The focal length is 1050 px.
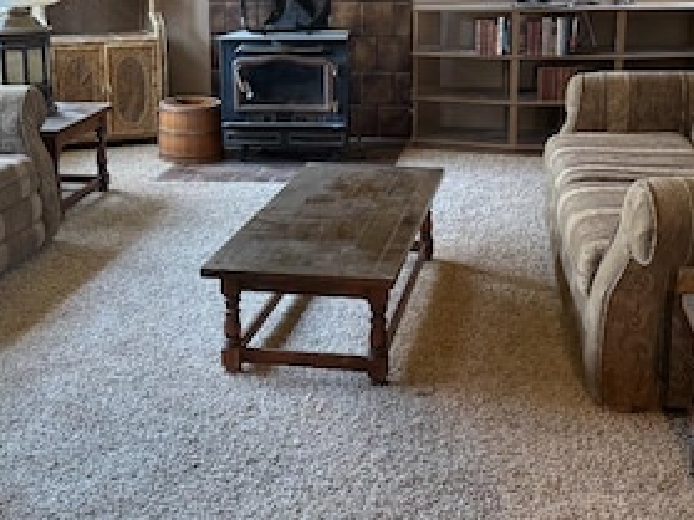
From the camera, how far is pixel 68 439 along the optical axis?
2.95 meters

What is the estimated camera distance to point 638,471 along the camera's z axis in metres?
2.81

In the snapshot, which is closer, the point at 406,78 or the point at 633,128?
the point at 633,128

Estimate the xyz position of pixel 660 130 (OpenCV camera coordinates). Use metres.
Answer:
(1.44, -0.60, 4.86)

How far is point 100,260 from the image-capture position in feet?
14.7

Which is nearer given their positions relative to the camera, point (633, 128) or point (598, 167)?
point (598, 167)

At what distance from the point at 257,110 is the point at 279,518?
402 cm

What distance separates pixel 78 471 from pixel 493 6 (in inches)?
175

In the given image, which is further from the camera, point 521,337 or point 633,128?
point 633,128

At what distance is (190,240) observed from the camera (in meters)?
4.74

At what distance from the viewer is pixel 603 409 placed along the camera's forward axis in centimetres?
314

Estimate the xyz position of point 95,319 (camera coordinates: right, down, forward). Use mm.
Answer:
(-913, 214, 3817)

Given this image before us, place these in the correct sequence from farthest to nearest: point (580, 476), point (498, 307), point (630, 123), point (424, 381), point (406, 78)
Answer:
point (406, 78)
point (630, 123)
point (498, 307)
point (424, 381)
point (580, 476)

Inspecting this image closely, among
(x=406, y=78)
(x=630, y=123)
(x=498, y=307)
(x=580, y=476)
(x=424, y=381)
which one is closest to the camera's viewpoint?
(x=580, y=476)

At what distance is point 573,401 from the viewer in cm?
319

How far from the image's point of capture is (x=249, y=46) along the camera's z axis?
617 cm

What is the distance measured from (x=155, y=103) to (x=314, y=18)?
3.82ft

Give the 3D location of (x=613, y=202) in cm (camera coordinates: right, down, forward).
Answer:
(90, -20, 360)

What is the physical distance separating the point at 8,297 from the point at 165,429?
135 centimetres

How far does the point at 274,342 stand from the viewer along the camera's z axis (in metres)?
3.62

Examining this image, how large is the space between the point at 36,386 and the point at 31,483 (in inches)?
23.8

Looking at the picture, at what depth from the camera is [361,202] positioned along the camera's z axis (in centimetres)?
391

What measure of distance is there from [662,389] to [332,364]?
38.1 inches
